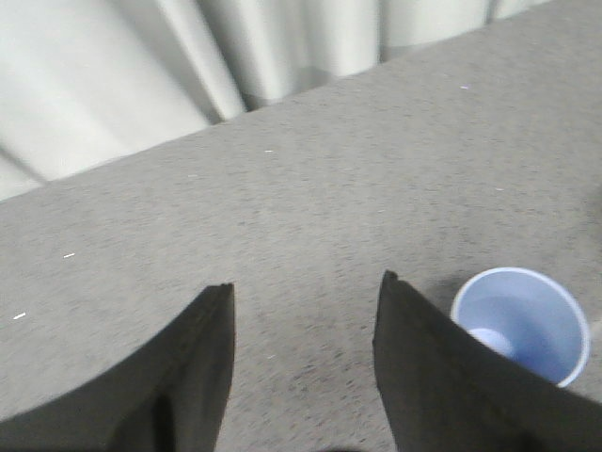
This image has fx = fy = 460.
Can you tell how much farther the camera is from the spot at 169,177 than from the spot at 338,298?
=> roughly 87mm
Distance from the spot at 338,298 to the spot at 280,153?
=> roughly 173mm
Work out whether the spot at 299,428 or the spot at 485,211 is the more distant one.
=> the spot at 485,211
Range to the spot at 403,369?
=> roughly 100mm
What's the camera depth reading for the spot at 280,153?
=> roughly 499mm
